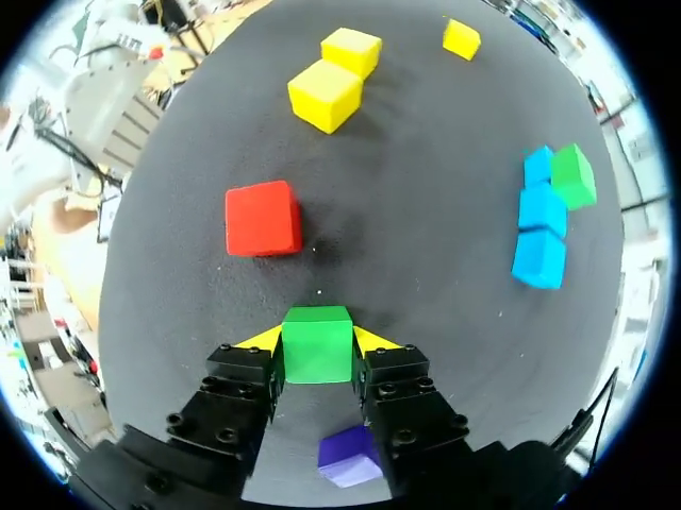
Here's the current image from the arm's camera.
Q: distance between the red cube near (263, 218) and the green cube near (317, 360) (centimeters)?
Just about 6.3 centimeters.
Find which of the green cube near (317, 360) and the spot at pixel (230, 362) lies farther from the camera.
The green cube near (317, 360), it's more distant.
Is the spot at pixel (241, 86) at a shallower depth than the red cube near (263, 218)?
no
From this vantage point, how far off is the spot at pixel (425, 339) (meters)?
I'd say 0.112 meters.
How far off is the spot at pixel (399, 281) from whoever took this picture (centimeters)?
About 11.6 centimeters.
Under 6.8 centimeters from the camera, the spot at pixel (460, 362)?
no
